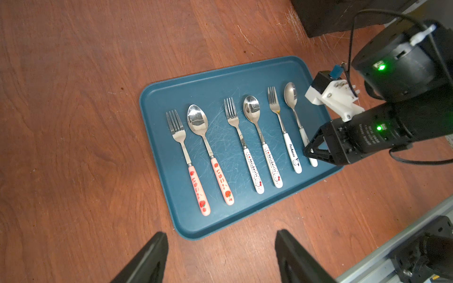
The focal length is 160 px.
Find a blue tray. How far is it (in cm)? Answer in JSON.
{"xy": [203, 89], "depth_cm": 32.2}
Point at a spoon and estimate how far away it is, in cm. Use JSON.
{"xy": [250, 102], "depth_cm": 32.1}
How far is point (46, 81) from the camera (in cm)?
27.2
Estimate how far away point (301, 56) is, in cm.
40.2
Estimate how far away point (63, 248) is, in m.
0.227
